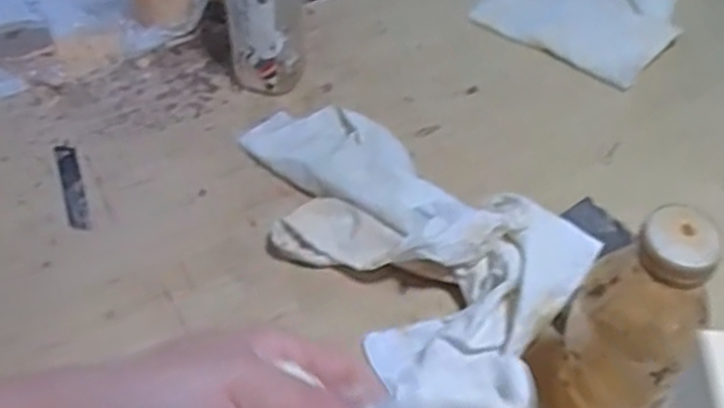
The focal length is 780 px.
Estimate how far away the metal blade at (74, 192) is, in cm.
65.7
